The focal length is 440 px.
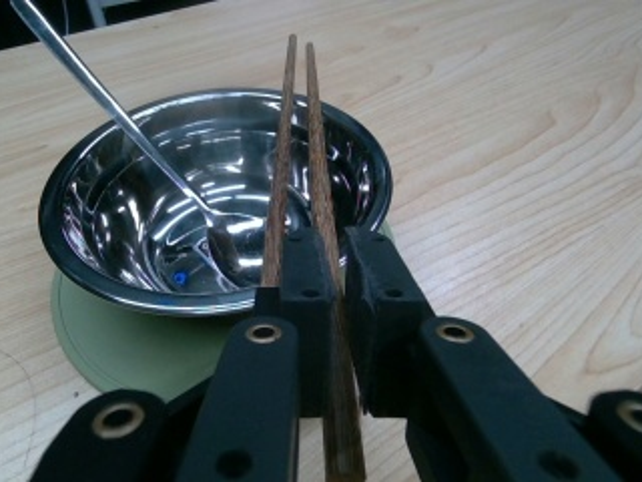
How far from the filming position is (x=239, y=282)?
0.604 ft

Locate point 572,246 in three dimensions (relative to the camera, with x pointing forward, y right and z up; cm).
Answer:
(22.2, 12.3, -0.2)

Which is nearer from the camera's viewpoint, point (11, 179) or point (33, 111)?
point (11, 179)

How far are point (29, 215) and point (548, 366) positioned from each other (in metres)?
0.260

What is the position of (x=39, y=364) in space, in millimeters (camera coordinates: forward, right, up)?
(167, -114, -50)

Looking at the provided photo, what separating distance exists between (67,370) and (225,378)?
14.2 centimetres

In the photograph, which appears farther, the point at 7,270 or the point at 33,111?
the point at 33,111

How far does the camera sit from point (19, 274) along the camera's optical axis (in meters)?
0.198

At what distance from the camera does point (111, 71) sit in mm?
338

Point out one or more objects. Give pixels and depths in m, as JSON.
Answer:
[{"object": "metal spoon", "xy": [119, 121], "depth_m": 0.195}, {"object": "steel bowl", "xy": [215, 195], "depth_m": 0.211}, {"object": "round green coaster", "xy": [109, 336], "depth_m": 0.173}]

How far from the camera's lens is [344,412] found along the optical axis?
0.270ft

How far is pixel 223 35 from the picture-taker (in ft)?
1.276

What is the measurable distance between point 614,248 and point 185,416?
0.753 ft

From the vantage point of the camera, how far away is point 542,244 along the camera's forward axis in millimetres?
223

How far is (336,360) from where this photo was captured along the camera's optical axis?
89 millimetres

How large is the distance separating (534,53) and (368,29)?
14.2cm

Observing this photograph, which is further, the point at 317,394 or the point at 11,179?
the point at 11,179

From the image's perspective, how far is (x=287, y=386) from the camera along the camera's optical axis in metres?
0.059
